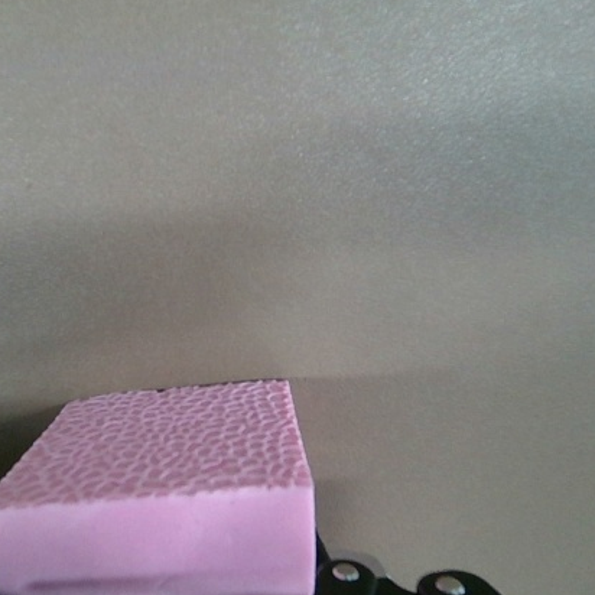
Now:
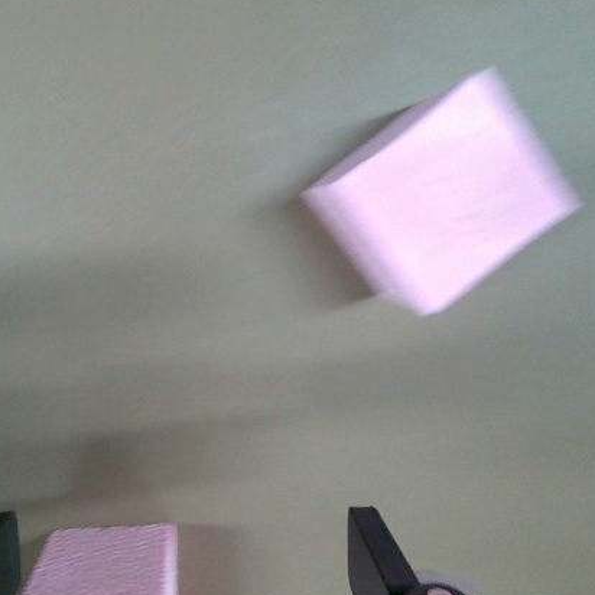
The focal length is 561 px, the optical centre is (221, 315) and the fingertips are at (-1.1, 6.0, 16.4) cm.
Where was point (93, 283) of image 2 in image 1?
out of view
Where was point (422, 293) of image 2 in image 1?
out of view
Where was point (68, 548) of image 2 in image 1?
[96, 416]
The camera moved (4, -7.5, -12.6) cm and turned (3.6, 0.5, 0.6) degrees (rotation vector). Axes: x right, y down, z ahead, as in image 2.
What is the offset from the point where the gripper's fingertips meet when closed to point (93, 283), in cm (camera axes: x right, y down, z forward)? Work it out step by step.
In image 1: out of view, so can't triangulate
Estimated depth ≈ 25.6 cm
Right of the camera = (x − centre x) × depth ÷ focal length = (93 − 221) × 25.6 ÷ 561 = -5.8 cm
Down from the camera = (y − centre y) × depth ÷ focal length = (283 − 315) × 25.6 ÷ 561 = -1.5 cm
From the fingertips = (right, down, depth) − fingertips = (-5.8, -1.5, 25.6) − (-1.1, 6.0, 16.4) = (-4.7, -7.5, 9.2) cm
Between the fingers? no
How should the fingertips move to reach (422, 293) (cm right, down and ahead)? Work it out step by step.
In image 1: out of view, so can't triangulate
Estimated depth ≈ 20.3 cm
Right of the camera = (x − centre x) × depth ÷ focal length = (422 − 221) × 20.3 ÷ 561 = 7.3 cm
Down from the camera = (y − centre y) × depth ÷ focal length = (293 − 315) × 20.3 ÷ 561 = -0.8 cm
From the fingertips = (right, down, depth) − fingertips = (7.3, -0.8, 20.3) − (-1.1, 6.0, 16.4) = (8.4, -6.8, 3.9) cm
Between the fingers? no
